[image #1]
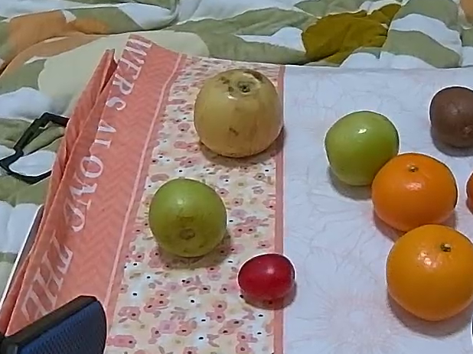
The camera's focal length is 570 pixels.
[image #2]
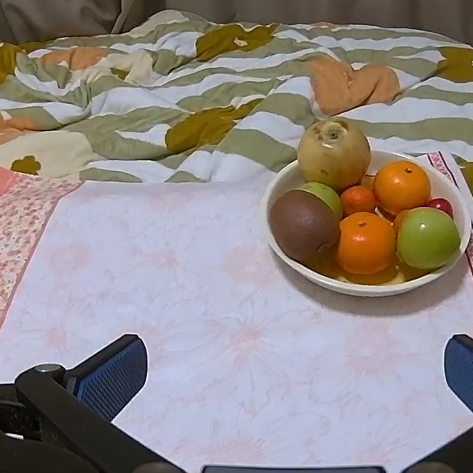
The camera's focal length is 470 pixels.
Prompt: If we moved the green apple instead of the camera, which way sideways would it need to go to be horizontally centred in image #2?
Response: Left

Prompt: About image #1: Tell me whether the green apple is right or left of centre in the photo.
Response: Right

